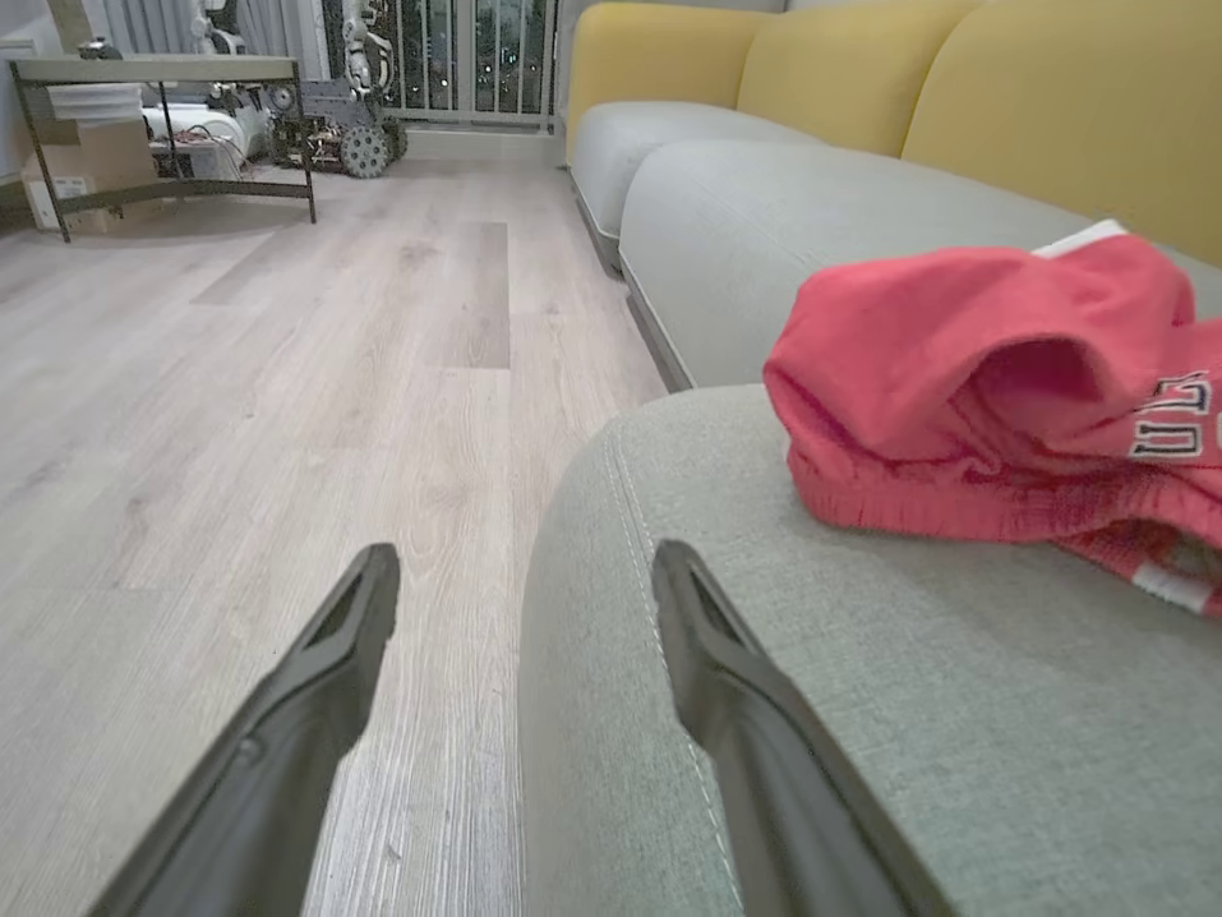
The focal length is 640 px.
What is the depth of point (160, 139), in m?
2.325
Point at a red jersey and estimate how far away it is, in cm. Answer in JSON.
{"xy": [981, 385], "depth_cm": 21.0}
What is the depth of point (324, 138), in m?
3.021
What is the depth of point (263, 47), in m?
3.143
